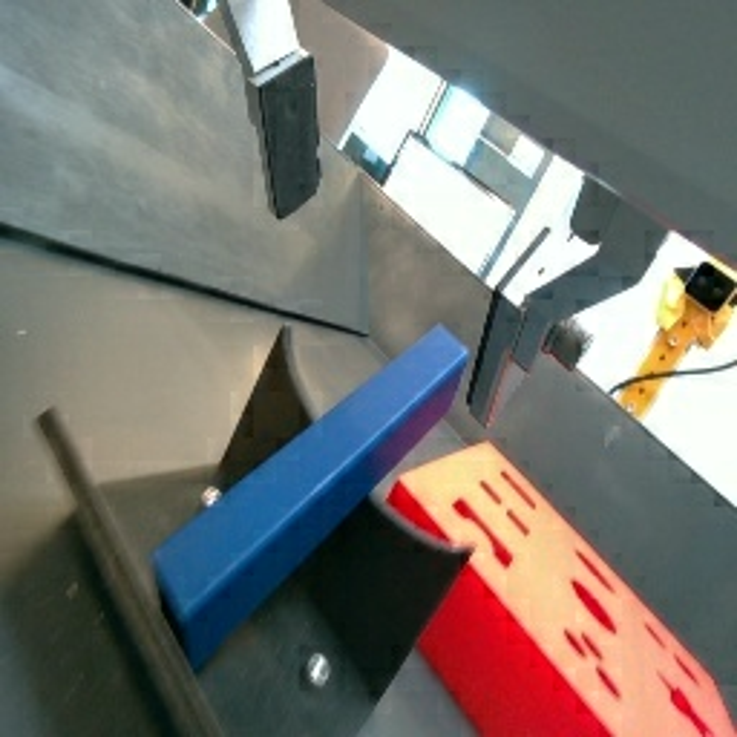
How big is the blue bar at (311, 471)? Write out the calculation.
Actual size ≈ 14.7 cm
Opposite edges: (171, 616), (446, 333)
Size in the image = √((446 − 171)² + (616 − 333)²) = 395 px
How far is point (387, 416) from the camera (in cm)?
18.2
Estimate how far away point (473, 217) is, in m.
2.785
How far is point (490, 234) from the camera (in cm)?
272.9
